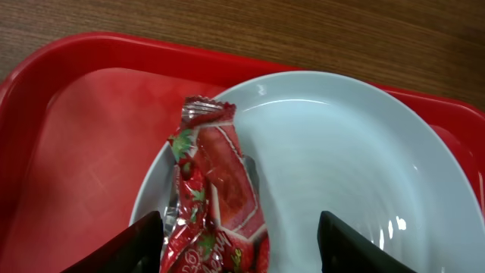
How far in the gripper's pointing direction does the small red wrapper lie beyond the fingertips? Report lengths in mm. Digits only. 13
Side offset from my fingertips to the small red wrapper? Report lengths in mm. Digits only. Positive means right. -11
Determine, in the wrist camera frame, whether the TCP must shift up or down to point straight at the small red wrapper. down
